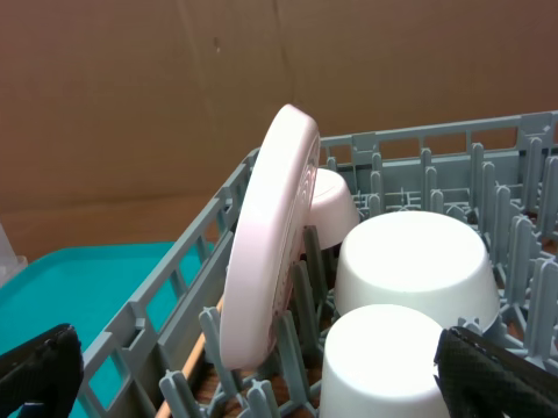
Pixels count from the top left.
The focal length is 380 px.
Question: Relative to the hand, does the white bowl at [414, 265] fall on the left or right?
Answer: right

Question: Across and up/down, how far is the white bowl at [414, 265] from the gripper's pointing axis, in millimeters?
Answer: right by 100 millimeters / down by 65 millimeters

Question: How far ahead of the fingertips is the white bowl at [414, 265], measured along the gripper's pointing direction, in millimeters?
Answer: 137 millimeters

